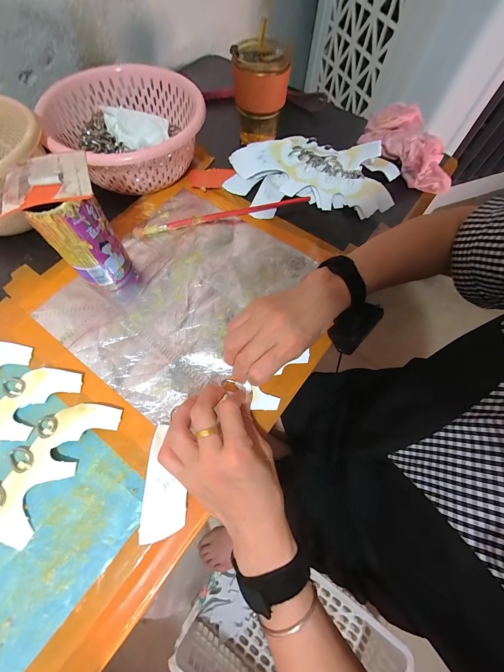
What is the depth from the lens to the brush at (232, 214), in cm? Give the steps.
Opposite edges: (133, 234), (309, 199)
True size across the line of sight ~ 27.0 cm
Size in the image = sqrt((309 - 133)**2 + (234 - 199)**2) = 179 px
Focal length ~ 270 px
Distance = focal length * true size / size in the image = 270 * 27.0 / 179 = 40.7 cm
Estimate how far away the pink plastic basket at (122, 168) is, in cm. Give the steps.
Opposite edges: (34, 110), (205, 110)
True size across the line of sight ~ 26.7 cm
Size in the image = 205 - 34 = 171 px
Distance = focal length * true size / size in the image = 270 * 26.7 / 171 = 42.2 cm
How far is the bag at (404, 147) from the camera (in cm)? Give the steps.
Opposite edges: (370, 117), (450, 185)
True size across the line of sight ~ 17.5 cm
Size in the image = sqrt((450 - 370)**2 + (185 - 117)**2) = 105 px
Distance = focal length * true size / size in the image = 270 * 17.5 / 105 = 45.0 cm
